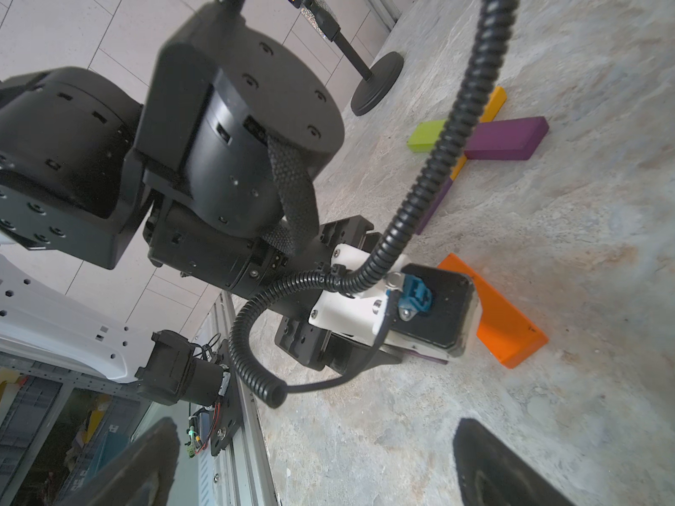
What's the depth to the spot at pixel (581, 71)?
26.2 cm
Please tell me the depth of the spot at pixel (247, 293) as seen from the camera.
19.0 cm
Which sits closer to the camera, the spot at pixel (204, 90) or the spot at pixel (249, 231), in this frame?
the spot at pixel (204, 90)
